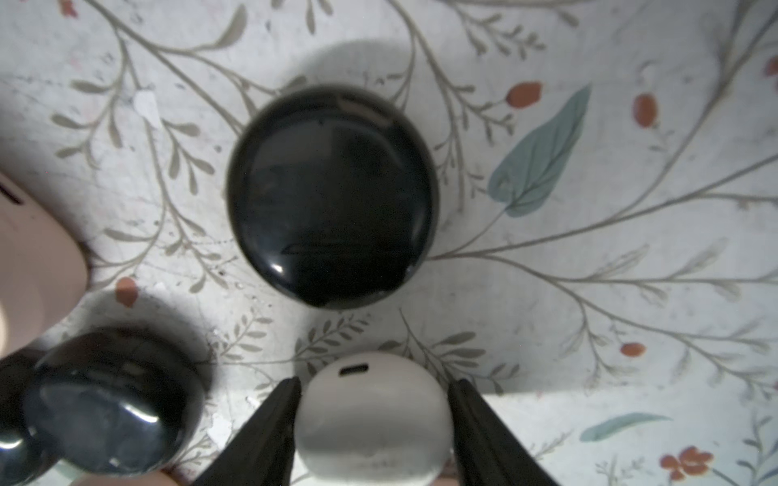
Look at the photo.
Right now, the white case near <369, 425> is 2cm from the gripper tips.
